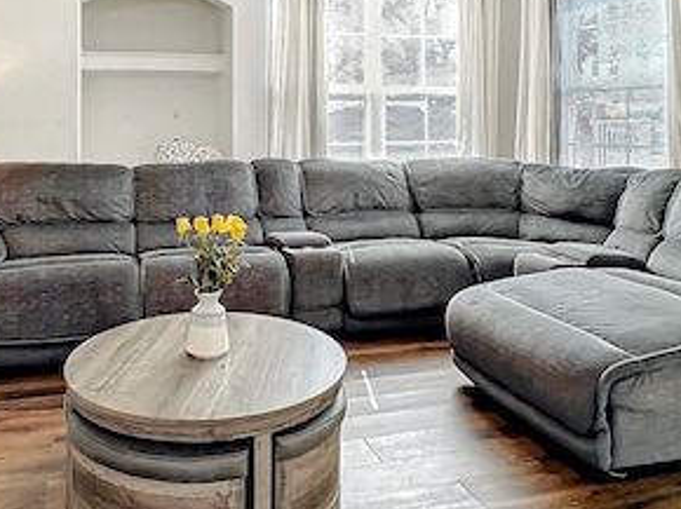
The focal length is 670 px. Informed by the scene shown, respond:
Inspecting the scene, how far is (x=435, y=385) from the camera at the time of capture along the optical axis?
3.47m

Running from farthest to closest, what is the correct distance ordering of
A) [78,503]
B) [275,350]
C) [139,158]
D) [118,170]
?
1. [139,158]
2. [118,170]
3. [275,350]
4. [78,503]

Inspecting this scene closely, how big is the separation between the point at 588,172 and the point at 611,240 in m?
0.58

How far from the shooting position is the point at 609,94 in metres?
4.87

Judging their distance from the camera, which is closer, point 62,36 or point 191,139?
point 62,36

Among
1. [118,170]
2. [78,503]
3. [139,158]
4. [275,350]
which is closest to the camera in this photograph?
[78,503]

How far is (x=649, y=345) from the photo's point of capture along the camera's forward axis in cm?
263

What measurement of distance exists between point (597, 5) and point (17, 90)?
13.7 feet

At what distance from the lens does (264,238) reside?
4385mm

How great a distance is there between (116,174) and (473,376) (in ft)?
8.13

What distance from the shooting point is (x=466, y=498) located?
99.2 inches

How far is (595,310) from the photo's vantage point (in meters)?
2.96

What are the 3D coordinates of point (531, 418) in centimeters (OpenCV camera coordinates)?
(74, 61, 291)

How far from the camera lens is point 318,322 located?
4078 mm

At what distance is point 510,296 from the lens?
3220 millimetres

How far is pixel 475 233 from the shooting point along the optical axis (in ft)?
16.3

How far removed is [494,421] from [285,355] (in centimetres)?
112

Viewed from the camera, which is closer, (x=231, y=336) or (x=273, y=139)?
(x=231, y=336)

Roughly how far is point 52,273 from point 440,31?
3.68 metres

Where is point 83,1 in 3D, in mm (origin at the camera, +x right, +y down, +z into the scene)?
(-1808, -1780, 4286)

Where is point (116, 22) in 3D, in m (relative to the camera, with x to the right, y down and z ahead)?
(-1.72, -1.78, 4.72)

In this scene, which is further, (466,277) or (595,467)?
(466,277)

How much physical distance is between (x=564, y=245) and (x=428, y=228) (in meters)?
0.92
